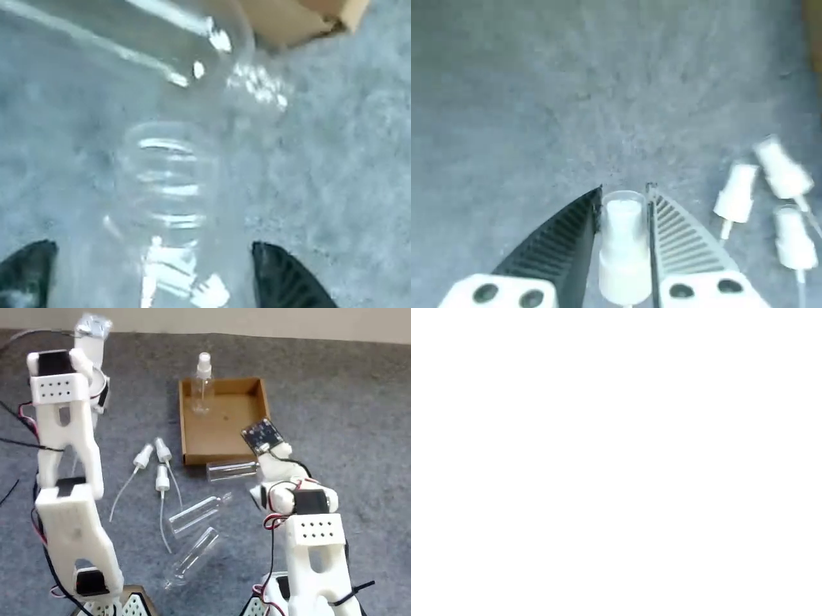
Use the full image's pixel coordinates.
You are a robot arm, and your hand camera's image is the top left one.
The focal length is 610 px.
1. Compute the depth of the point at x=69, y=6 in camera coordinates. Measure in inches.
6.6 inches.
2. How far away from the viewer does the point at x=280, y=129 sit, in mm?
204 millimeters.
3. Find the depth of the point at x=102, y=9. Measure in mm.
166 millimeters.
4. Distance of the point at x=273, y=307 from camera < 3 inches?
Nope.
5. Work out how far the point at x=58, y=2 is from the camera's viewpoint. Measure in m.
0.167 meters.
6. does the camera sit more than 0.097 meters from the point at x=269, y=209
Yep.
